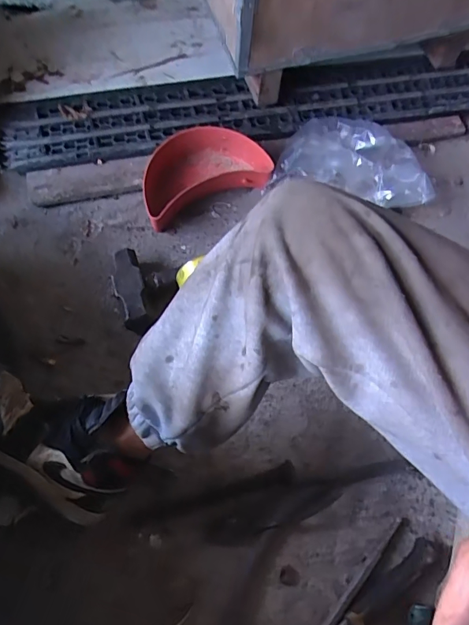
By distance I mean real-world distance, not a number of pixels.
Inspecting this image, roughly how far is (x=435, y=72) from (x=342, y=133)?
320 mm

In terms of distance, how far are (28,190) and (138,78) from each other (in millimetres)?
321

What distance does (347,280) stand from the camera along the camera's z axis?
0.377m

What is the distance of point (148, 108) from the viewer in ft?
2.922

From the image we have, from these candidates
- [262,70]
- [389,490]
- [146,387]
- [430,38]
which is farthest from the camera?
[430,38]

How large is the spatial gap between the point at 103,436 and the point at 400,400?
13.26 inches

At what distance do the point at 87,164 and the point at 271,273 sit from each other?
61.0cm

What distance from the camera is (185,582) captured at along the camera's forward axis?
1.964ft

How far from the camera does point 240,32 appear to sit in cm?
71.6

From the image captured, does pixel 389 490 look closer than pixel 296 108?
Yes

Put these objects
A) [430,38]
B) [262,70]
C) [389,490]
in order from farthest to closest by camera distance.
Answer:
[430,38] → [262,70] → [389,490]

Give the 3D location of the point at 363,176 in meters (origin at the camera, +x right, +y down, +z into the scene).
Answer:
(0.245, -0.260, 0.854)

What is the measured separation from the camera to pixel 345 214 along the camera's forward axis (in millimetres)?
373

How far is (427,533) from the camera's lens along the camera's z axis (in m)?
0.644

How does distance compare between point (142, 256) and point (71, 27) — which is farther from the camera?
point (71, 27)

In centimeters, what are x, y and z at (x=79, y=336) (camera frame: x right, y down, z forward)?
(-25.9, 4.1, 74.5)

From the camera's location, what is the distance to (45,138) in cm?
87.4

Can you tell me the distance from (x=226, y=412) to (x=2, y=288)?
51.5 centimetres

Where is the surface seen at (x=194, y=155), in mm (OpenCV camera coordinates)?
(-77, -301, 855)

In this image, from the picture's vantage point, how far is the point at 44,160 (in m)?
0.847

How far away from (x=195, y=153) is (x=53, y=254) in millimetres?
327

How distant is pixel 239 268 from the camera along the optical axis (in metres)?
0.423

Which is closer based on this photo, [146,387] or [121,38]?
[146,387]
